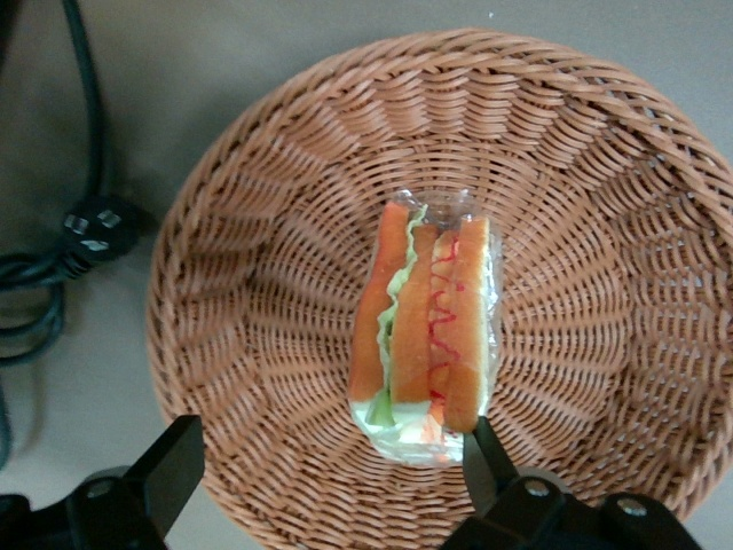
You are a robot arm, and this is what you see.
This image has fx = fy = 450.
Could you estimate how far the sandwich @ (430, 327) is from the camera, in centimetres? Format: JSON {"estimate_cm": 15.6}
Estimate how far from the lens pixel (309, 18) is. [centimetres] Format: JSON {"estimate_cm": 23.0}
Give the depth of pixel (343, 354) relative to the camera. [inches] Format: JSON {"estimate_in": 10.1}
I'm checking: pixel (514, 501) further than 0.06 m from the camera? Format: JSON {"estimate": true}
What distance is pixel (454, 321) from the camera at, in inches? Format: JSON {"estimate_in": 6.2}
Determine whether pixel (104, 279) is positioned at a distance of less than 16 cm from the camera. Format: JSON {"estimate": false}
